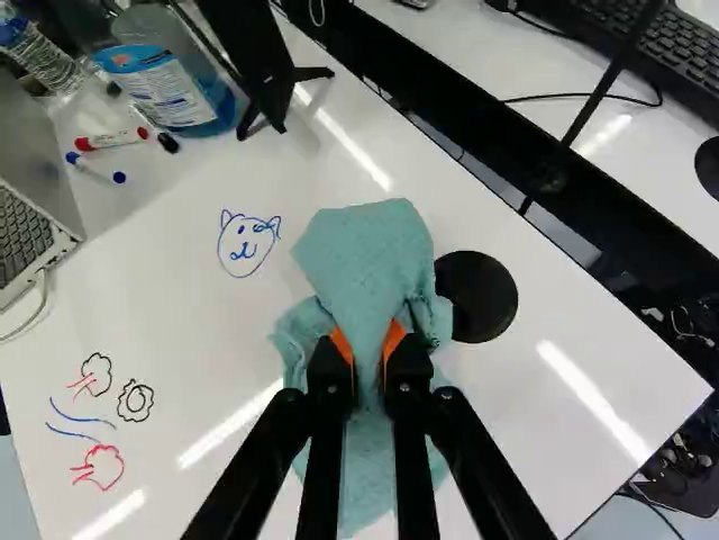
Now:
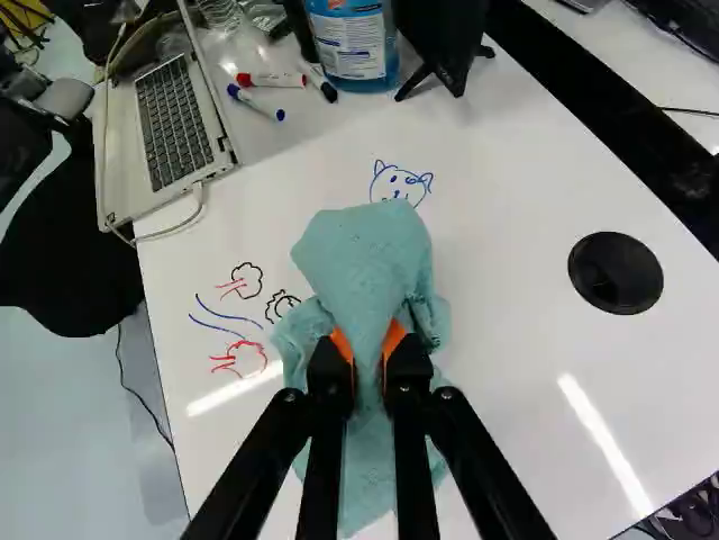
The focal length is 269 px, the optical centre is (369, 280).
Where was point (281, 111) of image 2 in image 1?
[119, 174]
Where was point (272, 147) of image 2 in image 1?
[115, 215]
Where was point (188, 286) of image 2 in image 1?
[41, 390]
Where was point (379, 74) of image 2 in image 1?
[210, 117]
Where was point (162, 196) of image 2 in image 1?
[10, 291]
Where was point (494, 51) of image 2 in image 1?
[333, 69]
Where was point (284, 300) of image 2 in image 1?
[136, 391]
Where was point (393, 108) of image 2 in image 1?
[236, 149]
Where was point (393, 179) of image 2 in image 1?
[241, 230]
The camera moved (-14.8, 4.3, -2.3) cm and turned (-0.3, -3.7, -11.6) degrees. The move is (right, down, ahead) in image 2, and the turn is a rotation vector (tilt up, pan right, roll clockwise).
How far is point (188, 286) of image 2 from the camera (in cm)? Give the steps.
In image 1: (41, 390)
Lens distortion: too large to triangulate
Estimated depth ≈ 34.7 cm
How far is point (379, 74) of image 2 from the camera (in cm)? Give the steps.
In image 1: (210, 117)
Lens distortion: small
Corrected for the turn = (210, 117) rotated by (0.3, 3.7, 11.6) degrees = (267, 94)
Shift in x = 267 - 379 = -112 px
Pixels from centre = 267 - 369 = -102 px
Depth = (focal length × move right - pixels from centre × move ahead) / shift = (269 × (-14.8) - (-102) × (-2.3)) / (-112) = (-3981.2 - 234.6) / (-112) = -4215.8 / (-112) = 37.6 cm
